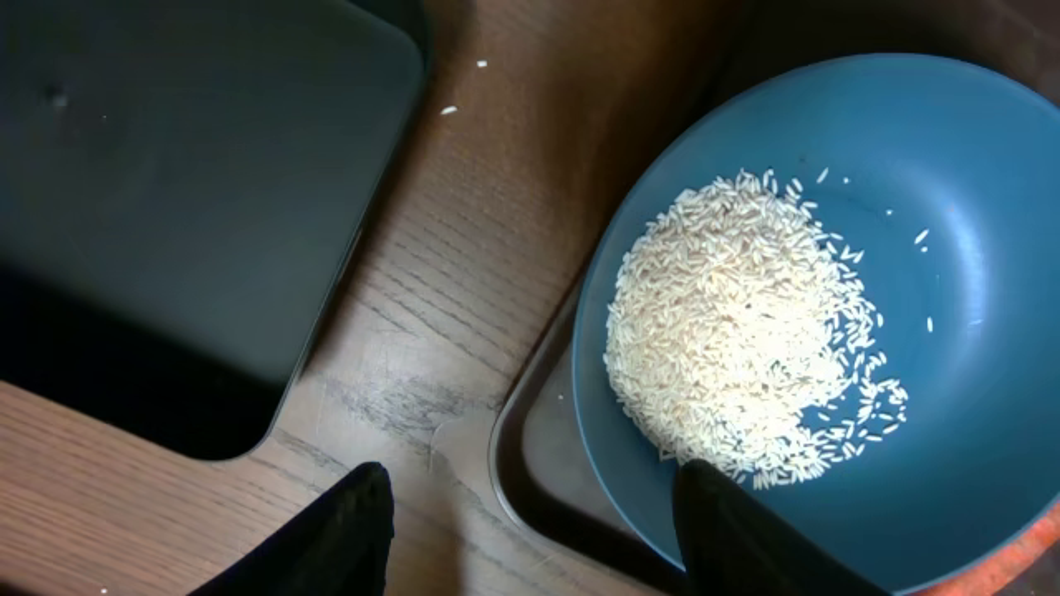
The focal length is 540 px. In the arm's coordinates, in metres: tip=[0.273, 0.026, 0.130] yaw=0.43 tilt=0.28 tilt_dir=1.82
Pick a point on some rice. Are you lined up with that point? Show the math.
Rice: at (737, 308)
Where the gripper would land: (516, 317)
Offset right in the image: about 0.091 m
Offset up in the image: about 0.007 m
Image right, in the arm's axes = (cos(yaw), sin(yaw)) = (cos(0.43), sin(0.43)) = (0.909, 0.417)
Image up, in the arm's axes = (-sin(yaw), cos(yaw)) = (-0.417, 0.909)
Move = offset right * image right + offset up * image up = 0.091 * (0.909, 0.417) + 0.007 * (-0.417, 0.909) = (0.080, 0.044) m
New position = tip + move = (0.273, 0.026) + (0.080, 0.044) = (0.353, 0.070) m
Distance to move = sqrt(0.080^2 + 0.044^2) = 0.091 m
Lined up (within 0.02 m)? 0.091 >= 0.02, so no
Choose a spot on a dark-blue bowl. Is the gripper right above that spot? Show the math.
Dark-blue bowl: at (918, 124)
Where the gripper would land: (516, 317)
Offset right in the image: about 0.147 m
Offset up in the image: about 0.079 m
Image right, in the arm's axes = (cos(yaw), sin(yaw)) = (cos(0.43), sin(0.43)) = (0.909, 0.417)
Image up, in the arm's axes = (-sin(yaw), cos(yaw)) = (-0.417, 0.909)
Move = offset right * image right + offset up * image up = 0.147 * (0.909, 0.417) + 0.079 * (-0.417, 0.909) = (0.101, 0.133) m
New position = tip + move = (0.273, 0.026) + (0.101, 0.133) = (0.374, 0.159) m
Distance to move = sqrt(0.101^2 + 0.133^2) = 0.167 m
Lined up (within 0.02 m)? 0.167 >= 0.02, so no
